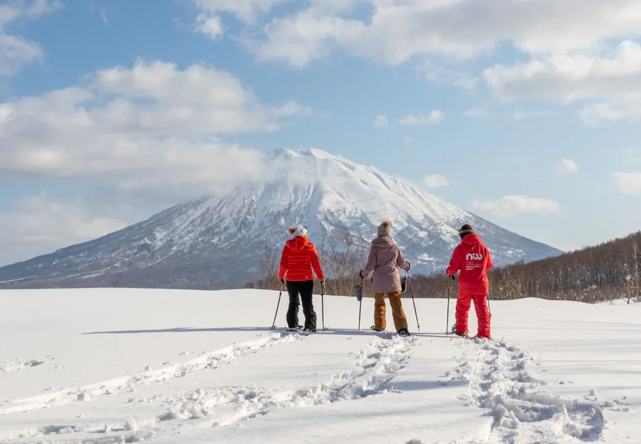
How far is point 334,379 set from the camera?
5691 millimetres

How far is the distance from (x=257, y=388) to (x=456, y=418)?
1.96 m

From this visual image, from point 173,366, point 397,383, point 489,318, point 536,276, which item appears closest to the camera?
point 397,383

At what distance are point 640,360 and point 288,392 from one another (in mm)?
4287

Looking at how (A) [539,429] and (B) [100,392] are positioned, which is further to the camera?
(B) [100,392]

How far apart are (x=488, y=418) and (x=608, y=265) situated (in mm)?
59014

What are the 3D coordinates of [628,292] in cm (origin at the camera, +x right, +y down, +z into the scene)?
(1457, 336, 2600)

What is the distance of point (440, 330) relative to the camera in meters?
10.1

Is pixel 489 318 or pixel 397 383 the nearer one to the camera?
pixel 397 383

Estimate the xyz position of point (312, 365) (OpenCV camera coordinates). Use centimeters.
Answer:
(-9, 169, 647)

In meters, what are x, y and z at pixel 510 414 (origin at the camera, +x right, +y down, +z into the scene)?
(1.46, 1.48, 4.22)

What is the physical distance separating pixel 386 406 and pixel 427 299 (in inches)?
523

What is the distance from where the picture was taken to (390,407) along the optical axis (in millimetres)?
4520

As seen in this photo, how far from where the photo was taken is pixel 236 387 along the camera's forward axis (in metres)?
5.38

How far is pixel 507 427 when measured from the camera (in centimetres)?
406

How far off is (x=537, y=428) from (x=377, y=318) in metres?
5.83

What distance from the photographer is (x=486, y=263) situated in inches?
364

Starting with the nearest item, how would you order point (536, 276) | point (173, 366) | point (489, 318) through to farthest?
point (173, 366), point (489, 318), point (536, 276)

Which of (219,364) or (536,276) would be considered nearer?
(219,364)

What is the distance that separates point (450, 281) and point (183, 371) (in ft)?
17.9

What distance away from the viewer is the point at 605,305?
1673 centimetres

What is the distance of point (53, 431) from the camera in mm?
4270

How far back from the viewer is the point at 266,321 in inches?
453
